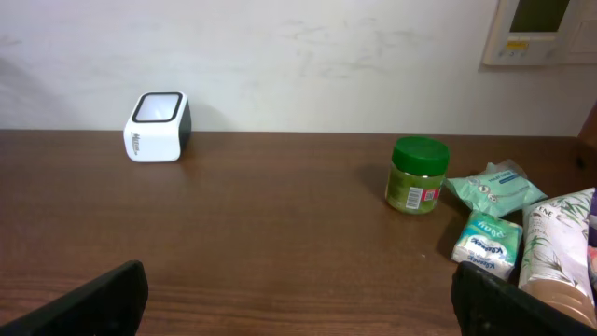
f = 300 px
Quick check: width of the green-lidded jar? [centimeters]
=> 6.4
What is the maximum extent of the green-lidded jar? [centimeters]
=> 9.9
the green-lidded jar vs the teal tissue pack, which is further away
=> green-lidded jar
